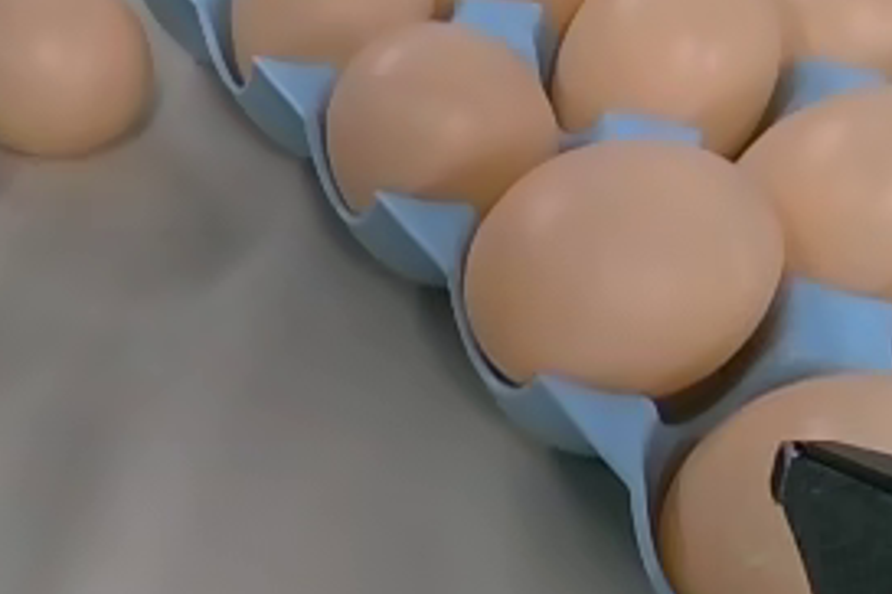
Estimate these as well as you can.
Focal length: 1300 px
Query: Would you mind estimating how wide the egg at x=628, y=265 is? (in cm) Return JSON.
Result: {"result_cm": 4.6}
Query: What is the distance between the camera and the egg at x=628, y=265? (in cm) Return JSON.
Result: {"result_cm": 18.8}
